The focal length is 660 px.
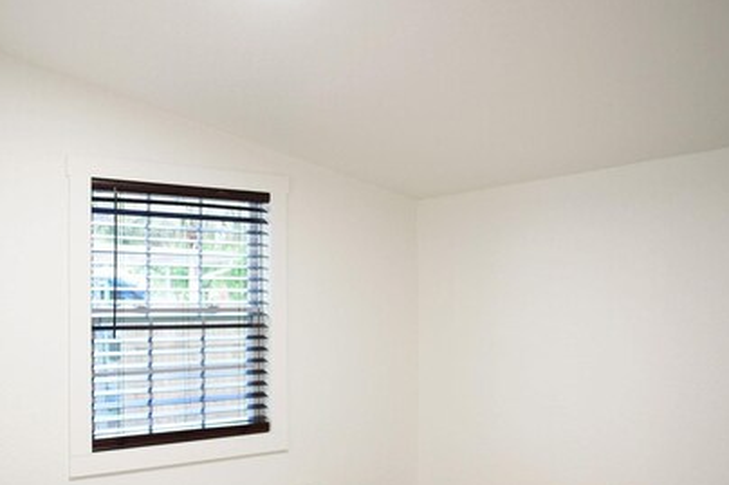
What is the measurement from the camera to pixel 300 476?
3379 millimetres

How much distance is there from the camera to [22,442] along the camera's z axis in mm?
2558

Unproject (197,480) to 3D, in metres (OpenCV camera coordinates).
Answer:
(-0.80, 1.15, 3.03)

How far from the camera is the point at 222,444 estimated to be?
311 centimetres

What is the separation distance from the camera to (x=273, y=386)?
3.32m

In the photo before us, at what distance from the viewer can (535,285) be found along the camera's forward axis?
3309mm

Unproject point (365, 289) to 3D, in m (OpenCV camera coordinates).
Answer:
(0.00, 0.27, 3.73)

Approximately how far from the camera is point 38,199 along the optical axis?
106 inches

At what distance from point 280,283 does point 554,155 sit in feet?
4.68

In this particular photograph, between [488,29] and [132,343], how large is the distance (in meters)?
1.99

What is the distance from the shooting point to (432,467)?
3.80m

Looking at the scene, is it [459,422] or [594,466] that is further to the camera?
[459,422]

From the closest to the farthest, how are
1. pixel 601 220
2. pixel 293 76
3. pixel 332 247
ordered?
1. pixel 293 76
2. pixel 601 220
3. pixel 332 247

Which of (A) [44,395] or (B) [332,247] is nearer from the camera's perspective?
(A) [44,395]

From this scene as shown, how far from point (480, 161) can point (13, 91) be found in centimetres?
209

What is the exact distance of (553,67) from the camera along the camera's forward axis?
2.25 m

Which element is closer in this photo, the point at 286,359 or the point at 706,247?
the point at 706,247

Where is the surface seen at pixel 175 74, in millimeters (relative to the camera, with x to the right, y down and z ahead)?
(-780, -690, 2683)

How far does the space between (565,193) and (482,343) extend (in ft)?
2.94

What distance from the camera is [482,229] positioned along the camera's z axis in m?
3.59

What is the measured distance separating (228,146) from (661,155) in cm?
192

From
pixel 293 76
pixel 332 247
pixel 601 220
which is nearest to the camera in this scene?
pixel 293 76

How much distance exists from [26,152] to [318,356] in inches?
69.4
